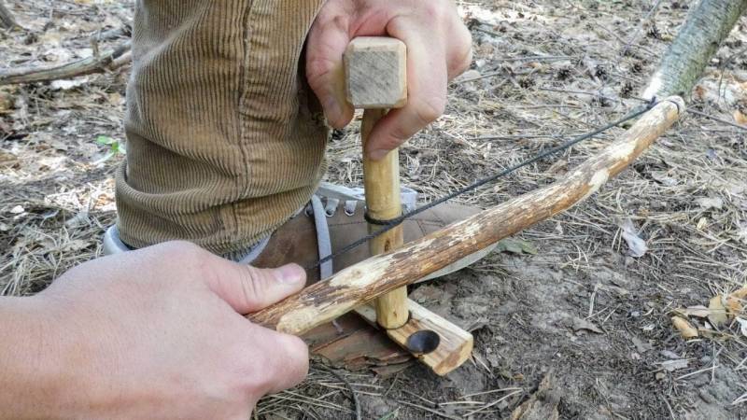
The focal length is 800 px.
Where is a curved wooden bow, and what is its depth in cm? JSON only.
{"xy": [465, 234], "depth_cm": 51.9}
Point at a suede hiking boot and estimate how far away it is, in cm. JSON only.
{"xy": [336, 233], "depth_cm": 62.6}
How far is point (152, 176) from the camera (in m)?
0.53
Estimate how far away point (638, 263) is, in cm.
71.1
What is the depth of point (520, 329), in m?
0.63
